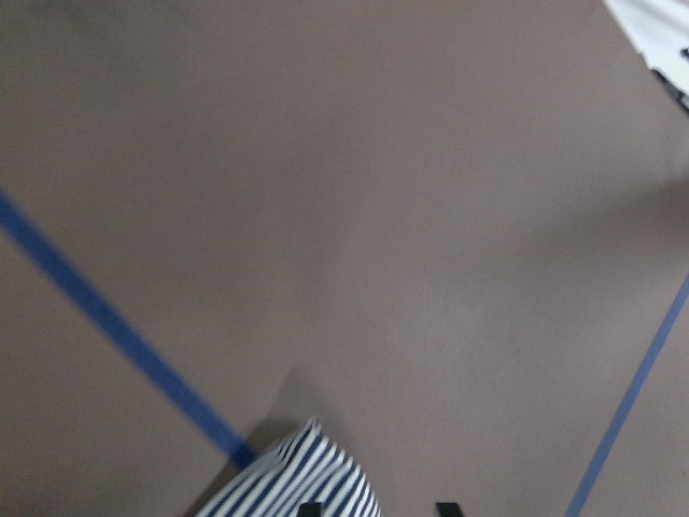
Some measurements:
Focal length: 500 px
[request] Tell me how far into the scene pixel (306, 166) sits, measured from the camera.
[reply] 286 millimetres.
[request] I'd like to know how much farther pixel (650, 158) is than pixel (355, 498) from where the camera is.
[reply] 170 millimetres.
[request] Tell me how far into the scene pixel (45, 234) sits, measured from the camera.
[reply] 225 millimetres.
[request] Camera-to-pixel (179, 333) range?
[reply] 239 millimetres.
